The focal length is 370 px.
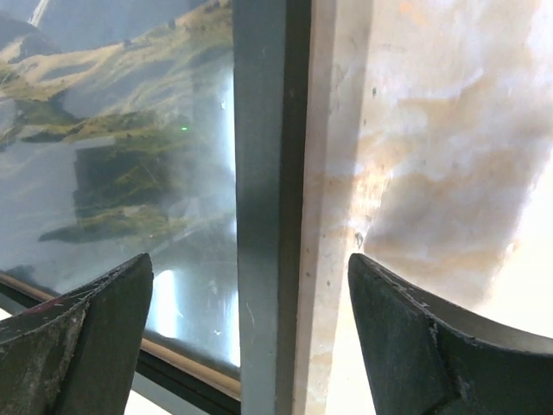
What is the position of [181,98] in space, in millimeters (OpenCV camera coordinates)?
(-45, -52, 177)

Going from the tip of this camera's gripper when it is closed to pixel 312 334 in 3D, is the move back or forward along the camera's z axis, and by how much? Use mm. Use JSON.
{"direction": "forward", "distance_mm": 37}

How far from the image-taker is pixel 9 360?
5.9 centimetres

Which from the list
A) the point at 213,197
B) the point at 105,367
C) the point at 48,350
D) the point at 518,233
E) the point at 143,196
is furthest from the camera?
the point at 143,196

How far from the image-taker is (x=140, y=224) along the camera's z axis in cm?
21.9

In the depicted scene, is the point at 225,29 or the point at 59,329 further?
the point at 225,29

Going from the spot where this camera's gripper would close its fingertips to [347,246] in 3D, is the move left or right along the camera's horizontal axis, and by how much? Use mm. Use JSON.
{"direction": "right", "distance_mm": 41}

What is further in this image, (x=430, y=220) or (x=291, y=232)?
(x=291, y=232)

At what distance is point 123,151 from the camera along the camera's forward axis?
0.21 m

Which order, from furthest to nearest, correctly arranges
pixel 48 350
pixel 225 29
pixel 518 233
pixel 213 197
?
pixel 213 197 → pixel 225 29 → pixel 518 233 → pixel 48 350

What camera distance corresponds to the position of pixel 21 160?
0.26 meters

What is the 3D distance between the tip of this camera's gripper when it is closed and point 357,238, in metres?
0.05

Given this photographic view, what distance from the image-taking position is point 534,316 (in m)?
0.14

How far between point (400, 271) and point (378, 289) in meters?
0.05

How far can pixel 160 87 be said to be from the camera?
180mm

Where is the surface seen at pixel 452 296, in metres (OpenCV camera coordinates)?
(0.068, 0.035, 0.148)

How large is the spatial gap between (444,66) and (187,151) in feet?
0.39

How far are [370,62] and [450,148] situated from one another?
0.04m

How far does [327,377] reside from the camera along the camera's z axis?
0.19 metres

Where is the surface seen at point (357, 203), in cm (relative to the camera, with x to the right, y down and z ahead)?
(3.3, -0.2, 15.4)

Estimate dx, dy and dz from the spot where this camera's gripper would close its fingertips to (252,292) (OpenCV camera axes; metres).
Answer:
(-0.001, 0.019, 0.028)

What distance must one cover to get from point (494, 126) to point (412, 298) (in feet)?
0.22

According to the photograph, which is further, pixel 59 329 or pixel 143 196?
pixel 143 196

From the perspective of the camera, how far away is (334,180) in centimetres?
15.5

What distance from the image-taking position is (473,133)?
12.7 centimetres

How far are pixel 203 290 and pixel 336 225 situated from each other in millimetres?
93

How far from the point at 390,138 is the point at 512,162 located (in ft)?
0.13
